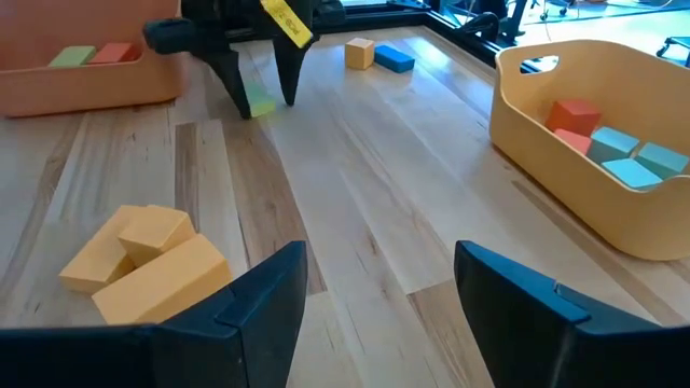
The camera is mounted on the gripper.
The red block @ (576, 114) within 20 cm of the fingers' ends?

nope

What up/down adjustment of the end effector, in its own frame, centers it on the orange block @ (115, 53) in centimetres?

6.7 cm up

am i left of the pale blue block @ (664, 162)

yep

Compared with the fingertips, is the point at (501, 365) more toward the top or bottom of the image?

bottom

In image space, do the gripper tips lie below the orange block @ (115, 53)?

yep

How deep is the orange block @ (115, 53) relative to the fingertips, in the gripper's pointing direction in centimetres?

~33.5 cm

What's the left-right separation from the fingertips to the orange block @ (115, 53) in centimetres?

28.3 cm to the left

